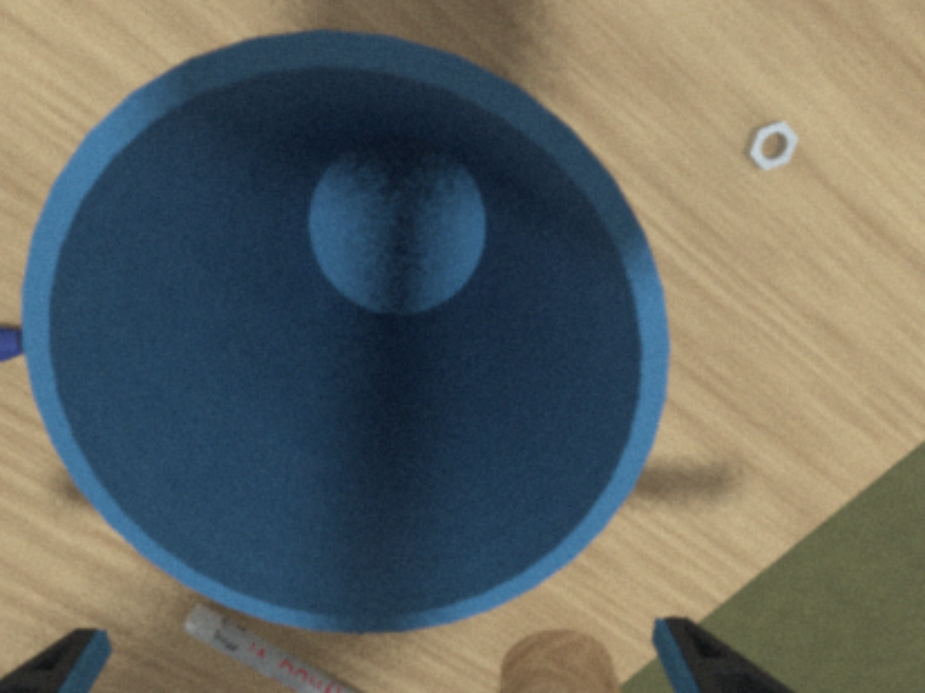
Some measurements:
end effector tip to the nut at <780, 150> distance ... 146 millimetres
the cup left-right relation to gripper ... Left
the cup vertical misalignment, end effector frame ... Up: 45 millimetres
the pen at <304, 680> horizontal offset from tool tip ... Left: 33 millimetres
the surface at <3, 483> sideways distance from gripper ... Left: 127 millimetres
the surface at <36, 95> left or right of hand ... Left
